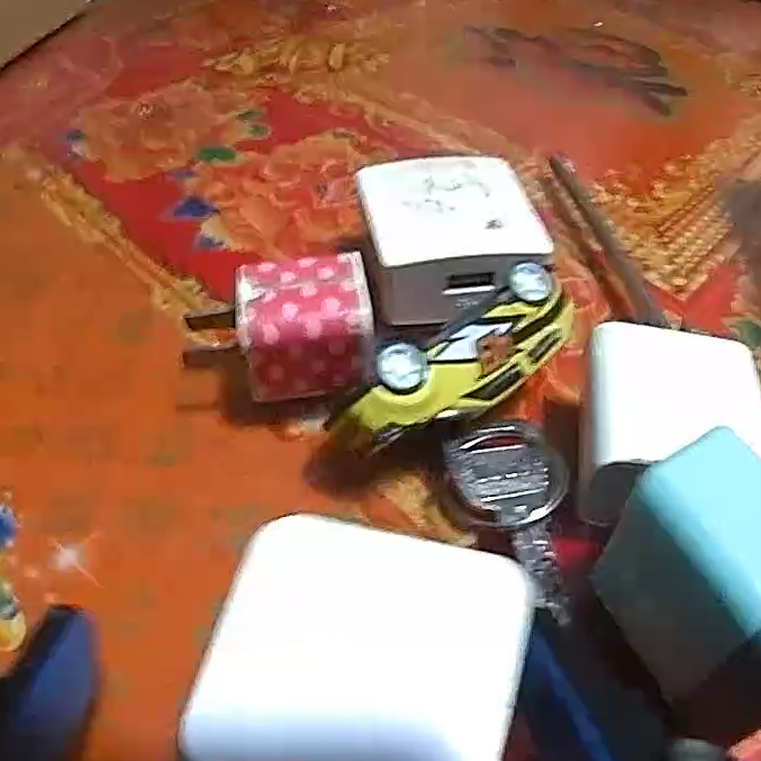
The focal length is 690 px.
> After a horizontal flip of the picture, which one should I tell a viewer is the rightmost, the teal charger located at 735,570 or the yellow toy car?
The yellow toy car.
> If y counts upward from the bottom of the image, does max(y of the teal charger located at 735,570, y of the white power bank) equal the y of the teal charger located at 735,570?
No.
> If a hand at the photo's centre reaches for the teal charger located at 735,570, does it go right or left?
Right.
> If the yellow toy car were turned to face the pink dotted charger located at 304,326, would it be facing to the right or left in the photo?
Left.
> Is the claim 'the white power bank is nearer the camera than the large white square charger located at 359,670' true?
No.
